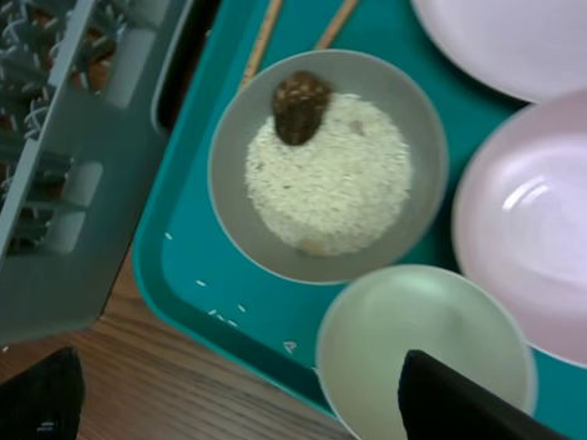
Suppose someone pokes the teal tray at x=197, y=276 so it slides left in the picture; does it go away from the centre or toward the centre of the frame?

away from the centre

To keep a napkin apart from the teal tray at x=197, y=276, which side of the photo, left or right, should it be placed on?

right

